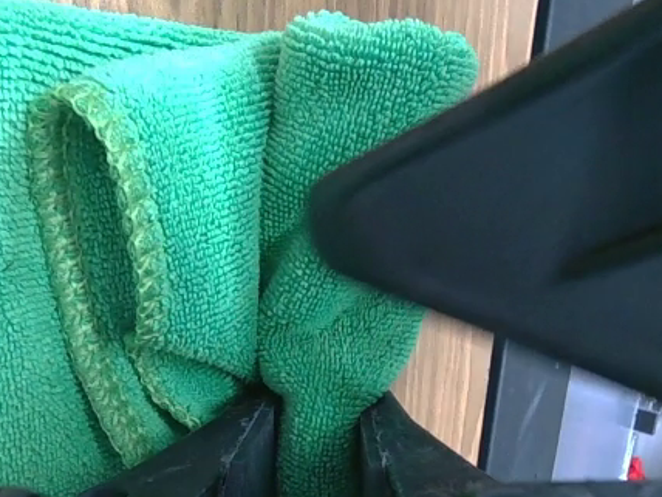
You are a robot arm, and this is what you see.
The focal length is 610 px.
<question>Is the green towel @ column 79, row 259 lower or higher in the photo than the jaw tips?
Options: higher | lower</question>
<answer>higher</answer>
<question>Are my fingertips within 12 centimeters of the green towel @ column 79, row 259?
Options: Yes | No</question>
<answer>Yes</answer>
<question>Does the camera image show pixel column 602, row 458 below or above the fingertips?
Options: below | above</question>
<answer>below</answer>
